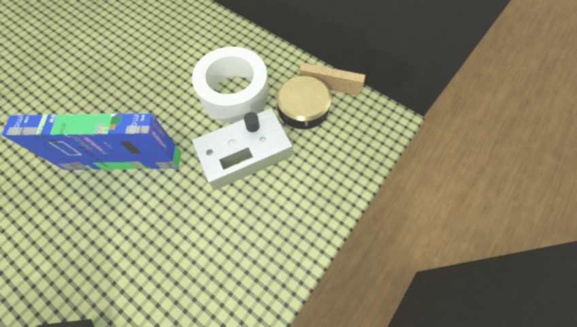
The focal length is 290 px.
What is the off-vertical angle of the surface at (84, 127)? 90°
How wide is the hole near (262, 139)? 1.0 cm
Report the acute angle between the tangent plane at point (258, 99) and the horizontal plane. 90°
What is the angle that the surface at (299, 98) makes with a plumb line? 90°
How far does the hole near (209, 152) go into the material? 1.1 cm
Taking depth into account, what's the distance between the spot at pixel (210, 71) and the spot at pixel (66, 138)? 22.0 cm
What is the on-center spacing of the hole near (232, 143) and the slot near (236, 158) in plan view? 2.5 cm
